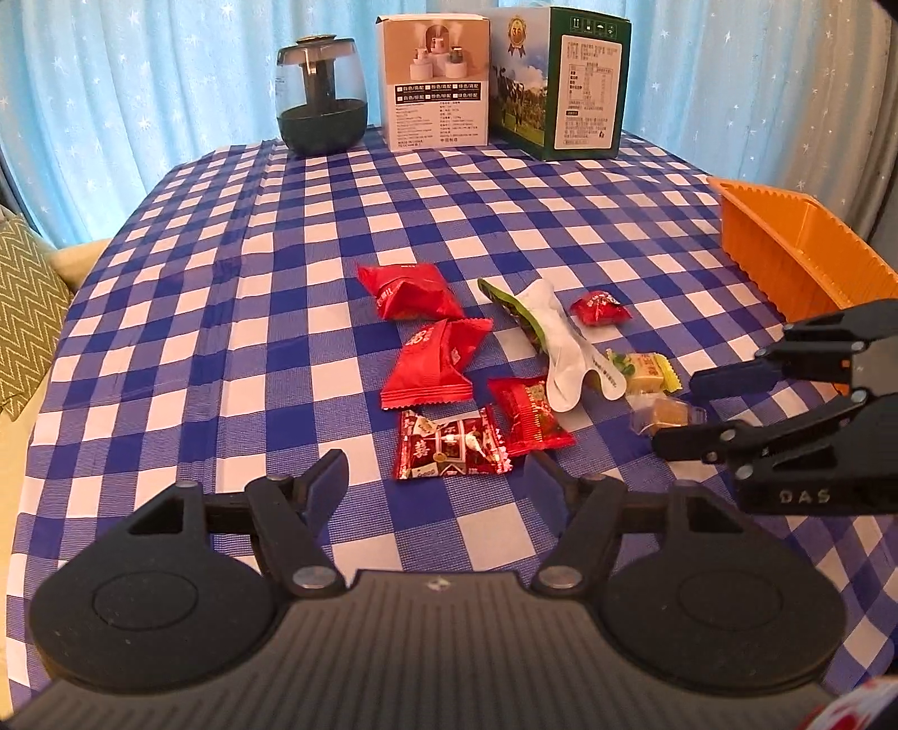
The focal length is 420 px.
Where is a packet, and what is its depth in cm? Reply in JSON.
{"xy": [407, 290], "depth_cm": 24.8}
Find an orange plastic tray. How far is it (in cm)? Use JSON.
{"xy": [762, 237], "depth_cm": 27.0}
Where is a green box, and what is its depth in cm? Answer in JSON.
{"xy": [559, 64], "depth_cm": 39.0}
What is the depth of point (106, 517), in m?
0.164
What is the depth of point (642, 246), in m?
0.343
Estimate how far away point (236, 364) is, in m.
0.244
